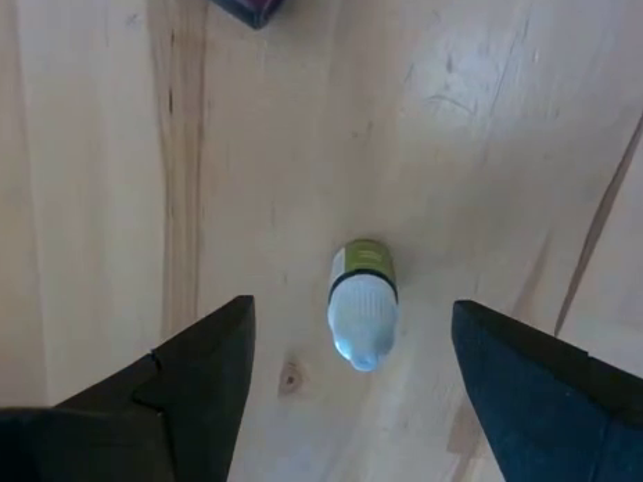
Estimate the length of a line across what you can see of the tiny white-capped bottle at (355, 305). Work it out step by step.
Actual size ≈ 1.7 cm
Edge pixels: (329, 305), (397, 305)
Size in the image = 397 − 329 = 68 px
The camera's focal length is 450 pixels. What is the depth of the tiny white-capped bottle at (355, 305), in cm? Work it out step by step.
Distance from the camera = focal length × actual size / size in the image = 450 × 1.7 / 68 = 11.2 cm
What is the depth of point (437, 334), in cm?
14.9
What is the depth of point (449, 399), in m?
0.158
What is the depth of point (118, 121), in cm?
13.3
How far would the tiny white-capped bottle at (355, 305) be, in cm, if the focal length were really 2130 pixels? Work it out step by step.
Distance from the camera = focal length × actual size / size in the image = 2130 × 1.7 / 68 = 53.2 cm
